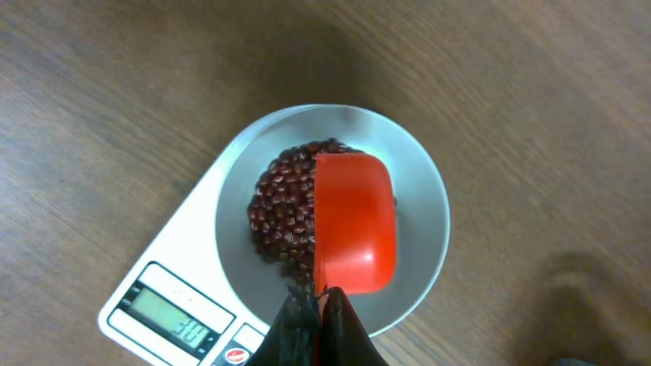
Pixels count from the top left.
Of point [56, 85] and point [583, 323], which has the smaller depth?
It looks like point [56, 85] is nearer.

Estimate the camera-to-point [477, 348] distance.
Around 26.8cm.

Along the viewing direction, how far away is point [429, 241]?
I'd say 18.0cm.

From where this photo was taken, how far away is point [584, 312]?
28.2cm from the camera.

